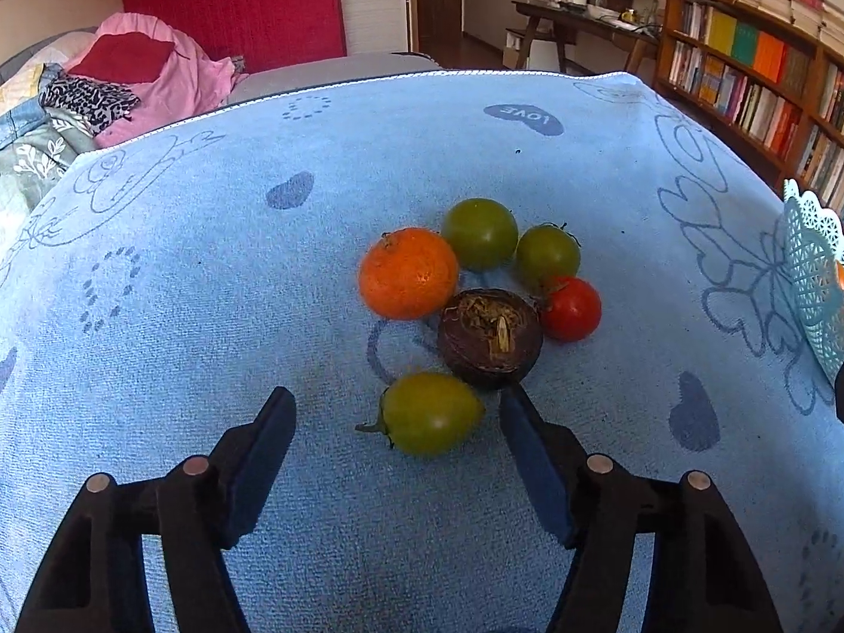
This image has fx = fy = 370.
Q: Edge to edge, how wide is the dark brown fruit? [millimetres]
A: 38 millimetres
Q: Say the depth of the yellow-green tomato at (429, 412). [millimetres]
A: 106 millimetres
Q: The orange at (409, 272) — how wide is it in reality? [millimetres]
A: 39 millimetres
Q: Does a 16 millimetres opening suffice to grasp the yellow-green tomato at (429, 412) across its width?
A: nope
Q: What's the distance between the dark brown fruit at (489, 334) and the orange at (409, 272)? [millimetres]
A: 36 millimetres
